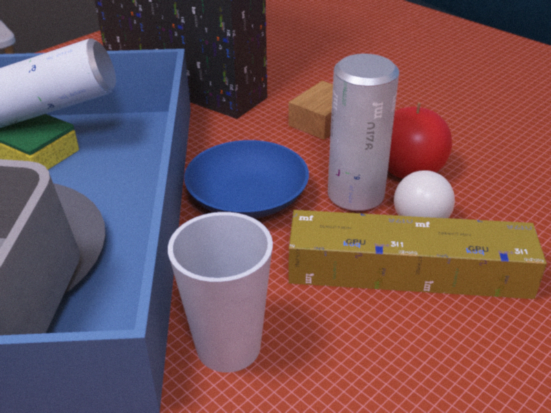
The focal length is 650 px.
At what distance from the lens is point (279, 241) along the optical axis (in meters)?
0.564

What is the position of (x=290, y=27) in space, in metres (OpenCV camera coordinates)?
(0.021, -0.254, 0.927)

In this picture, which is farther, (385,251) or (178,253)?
(385,251)

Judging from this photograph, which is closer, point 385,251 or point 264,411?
point 264,411

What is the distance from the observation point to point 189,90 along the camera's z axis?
0.747 m

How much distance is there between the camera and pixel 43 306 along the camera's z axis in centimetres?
45.0

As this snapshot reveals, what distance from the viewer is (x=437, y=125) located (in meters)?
0.596

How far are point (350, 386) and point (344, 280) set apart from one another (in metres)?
0.095

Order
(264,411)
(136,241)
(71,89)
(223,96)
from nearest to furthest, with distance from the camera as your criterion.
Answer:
(264,411)
(136,241)
(71,89)
(223,96)

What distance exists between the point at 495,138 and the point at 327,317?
1.041 ft

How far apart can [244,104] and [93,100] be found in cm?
16.7

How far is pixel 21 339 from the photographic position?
383 millimetres

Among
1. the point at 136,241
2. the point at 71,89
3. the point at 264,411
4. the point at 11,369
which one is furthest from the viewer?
the point at 71,89

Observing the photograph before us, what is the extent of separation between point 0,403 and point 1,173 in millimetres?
159

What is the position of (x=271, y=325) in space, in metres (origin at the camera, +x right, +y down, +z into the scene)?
(-0.003, 0.089, 0.489)

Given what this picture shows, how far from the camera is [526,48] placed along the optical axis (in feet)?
2.841

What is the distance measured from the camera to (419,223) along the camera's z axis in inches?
20.48

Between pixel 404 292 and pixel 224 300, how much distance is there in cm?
17.6

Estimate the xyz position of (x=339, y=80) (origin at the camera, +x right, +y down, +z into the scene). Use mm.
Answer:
(52, -101, 524)

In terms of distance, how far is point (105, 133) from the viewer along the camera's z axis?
701 millimetres

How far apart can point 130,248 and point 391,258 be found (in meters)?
0.219

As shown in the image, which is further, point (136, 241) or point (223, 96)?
point (223, 96)

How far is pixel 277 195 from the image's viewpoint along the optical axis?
2.000ft
